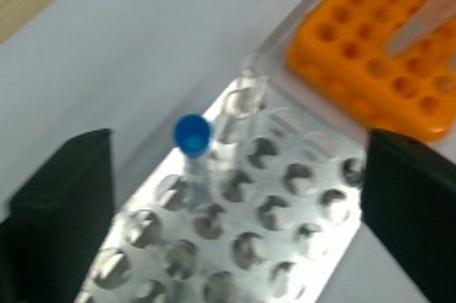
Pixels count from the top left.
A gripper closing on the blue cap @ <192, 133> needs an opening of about 16 mm.
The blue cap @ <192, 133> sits 156 mm from the camera.
